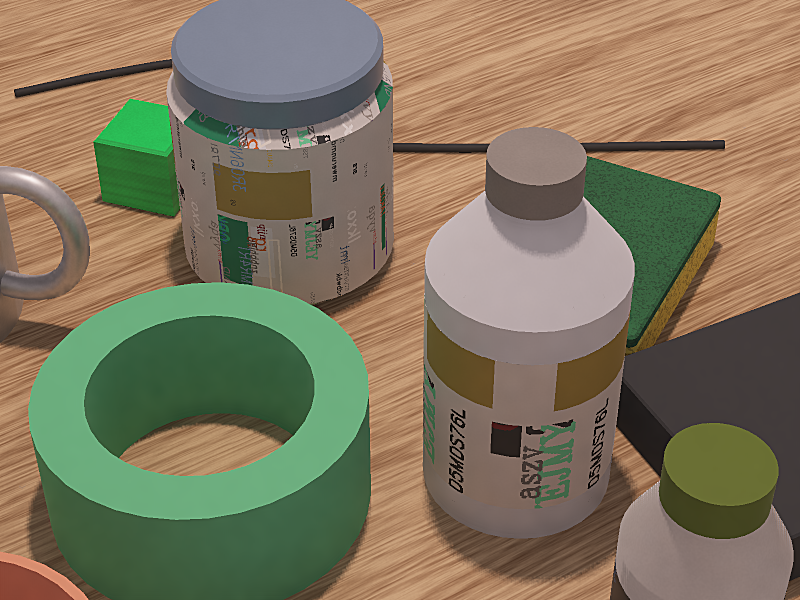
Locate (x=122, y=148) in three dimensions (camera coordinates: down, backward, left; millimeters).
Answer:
(-63, -650, 115)

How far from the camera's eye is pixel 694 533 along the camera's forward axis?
1.350 ft

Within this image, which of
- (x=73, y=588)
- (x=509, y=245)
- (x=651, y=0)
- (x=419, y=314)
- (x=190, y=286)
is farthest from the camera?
(x=651, y=0)

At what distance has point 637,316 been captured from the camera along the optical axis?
578 millimetres

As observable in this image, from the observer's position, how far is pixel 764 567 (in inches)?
16.43

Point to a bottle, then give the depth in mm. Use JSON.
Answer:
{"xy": [524, 344], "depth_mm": 473}

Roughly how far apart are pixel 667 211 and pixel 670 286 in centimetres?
4.3

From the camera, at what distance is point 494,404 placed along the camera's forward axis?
49.2cm

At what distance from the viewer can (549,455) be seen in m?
0.505

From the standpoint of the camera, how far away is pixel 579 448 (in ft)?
1.670

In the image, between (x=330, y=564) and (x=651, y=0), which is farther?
(x=651, y=0)

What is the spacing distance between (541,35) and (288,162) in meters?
0.251

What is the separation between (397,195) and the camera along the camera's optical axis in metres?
0.678

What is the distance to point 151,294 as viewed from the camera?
21.82 inches

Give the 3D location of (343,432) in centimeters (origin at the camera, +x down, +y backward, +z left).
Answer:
(4.3, -50.2, 1.8)

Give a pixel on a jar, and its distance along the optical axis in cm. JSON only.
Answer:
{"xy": [283, 145], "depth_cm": 56.5}

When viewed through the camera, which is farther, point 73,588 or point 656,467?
point 656,467

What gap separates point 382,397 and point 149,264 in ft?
0.408
